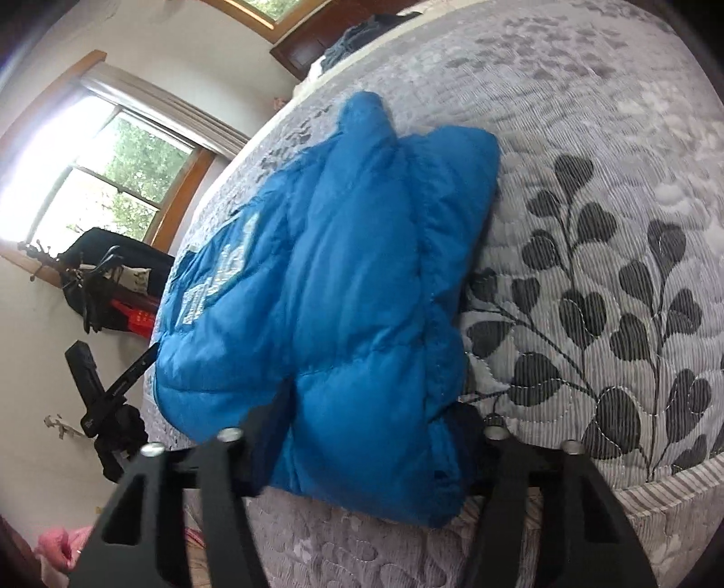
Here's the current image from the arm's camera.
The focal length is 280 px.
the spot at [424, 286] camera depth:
9.3 cm.
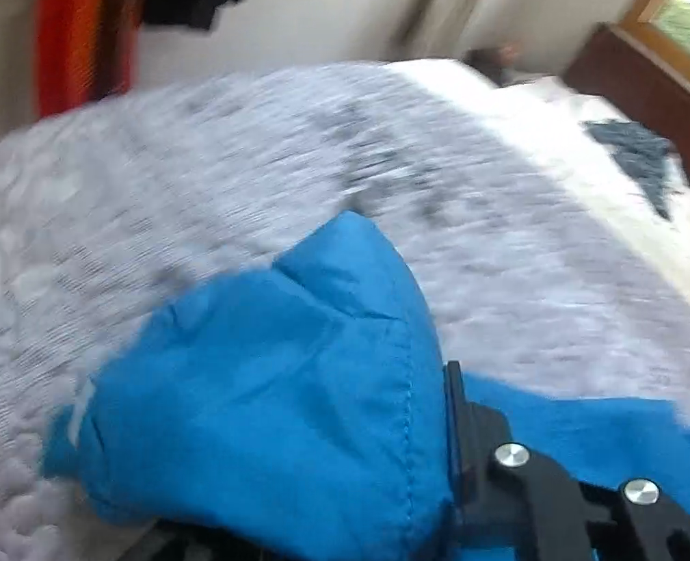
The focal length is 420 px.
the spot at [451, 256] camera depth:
30.9 cm.
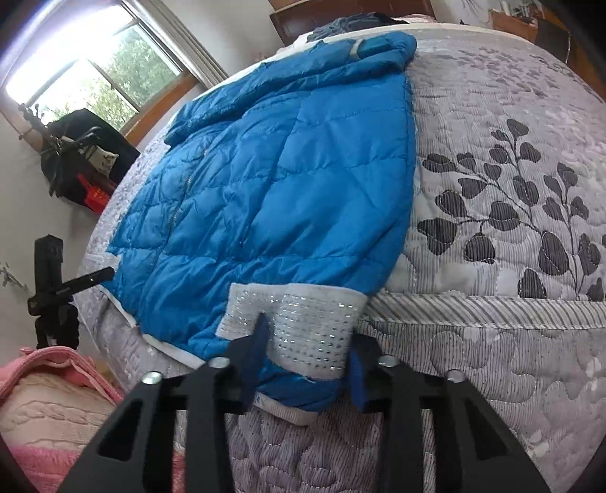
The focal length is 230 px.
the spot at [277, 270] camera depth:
12.5 cm.
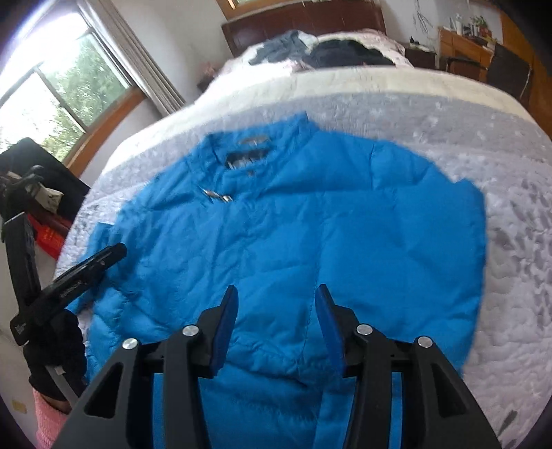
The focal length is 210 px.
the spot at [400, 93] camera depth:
24.7 cm.
